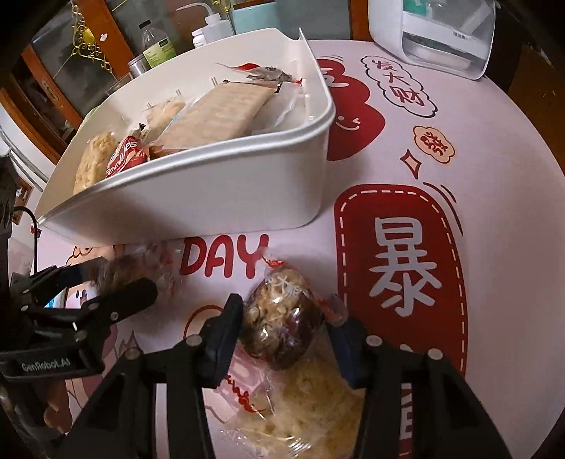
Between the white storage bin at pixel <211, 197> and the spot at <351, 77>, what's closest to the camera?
the white storage bin at pixel <211, 197>
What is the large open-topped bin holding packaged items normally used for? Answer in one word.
Storage
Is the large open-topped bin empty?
No, it holds packaged items.
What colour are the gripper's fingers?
Black
